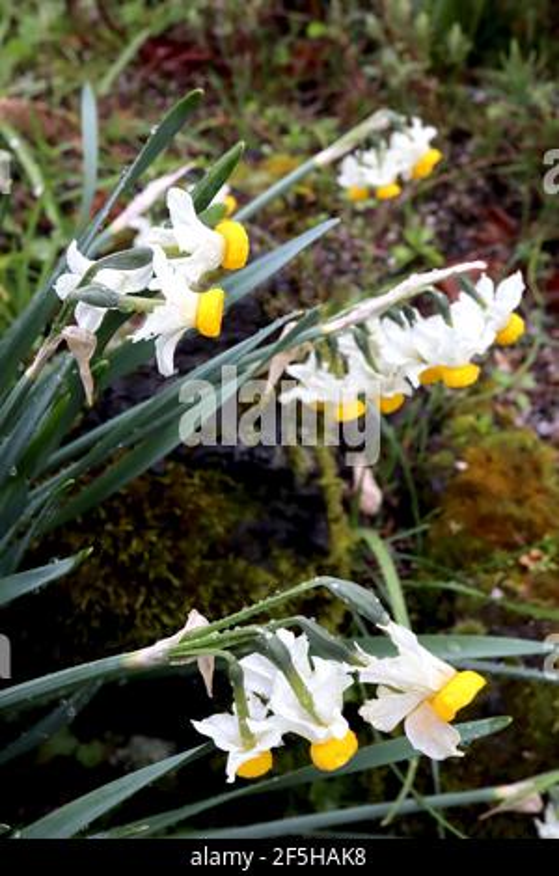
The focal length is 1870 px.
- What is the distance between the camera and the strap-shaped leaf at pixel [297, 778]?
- 73.9 cm
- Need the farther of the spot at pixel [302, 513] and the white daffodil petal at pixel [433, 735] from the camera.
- the spot at pixel [302, 513]
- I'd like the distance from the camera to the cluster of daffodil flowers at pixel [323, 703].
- 60.5 cm
